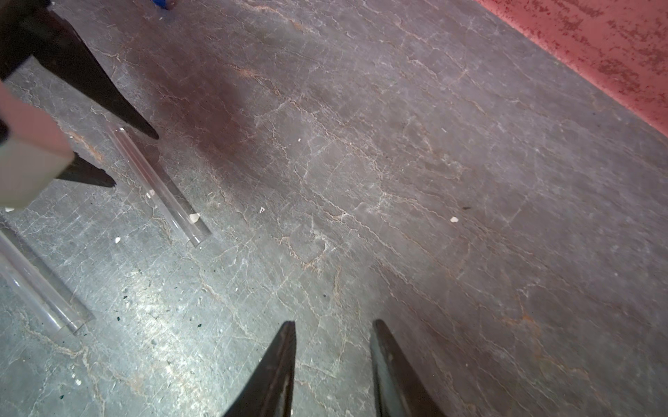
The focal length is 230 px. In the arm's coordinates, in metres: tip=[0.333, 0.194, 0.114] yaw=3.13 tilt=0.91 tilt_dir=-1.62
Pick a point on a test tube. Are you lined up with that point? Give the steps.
Test tube: at (177, 214)
Where the gripper would land if lowered straight down: (324, 332)
Error right in the picture ≈ -0.135 m
Error up in the picture ≈ 0.087 m
Picture right, in the arm's axes = (cos(yaw), sin(yaw)) = (cos(3.13), sin(3.13)) = (-1.000, 0.012)
Picture up, in the arm's axes = (-sin(yaw), cos(yaw)) = (-0.012, -1.000)
Move = error right * picture right + error up * picture up = -0.135 * (-1.000, 0.012) + 0.087 * (-0.012, -1.000) = (0.134, -0.089) m
Target = tip + move = (0.333, 0.194) + (0.134, -0.089) = (0.467, 0.105) m
Distance to move = sqrt(0.134^2 + (-0.089)^2) = 0.161 m
Lined up (within 0.02 m)? 0.161 >= 0.02, so no
